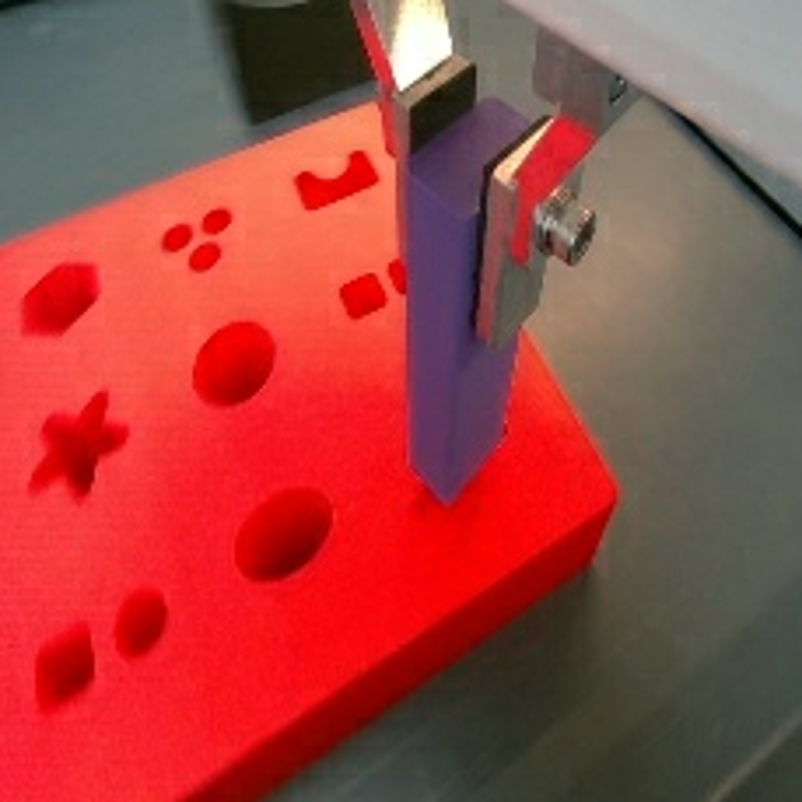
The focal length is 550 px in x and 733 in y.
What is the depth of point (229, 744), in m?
0.17
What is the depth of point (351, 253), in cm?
27.0
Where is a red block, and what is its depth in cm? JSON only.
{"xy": [218, 555], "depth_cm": 20.0}
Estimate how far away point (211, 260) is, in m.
0.28
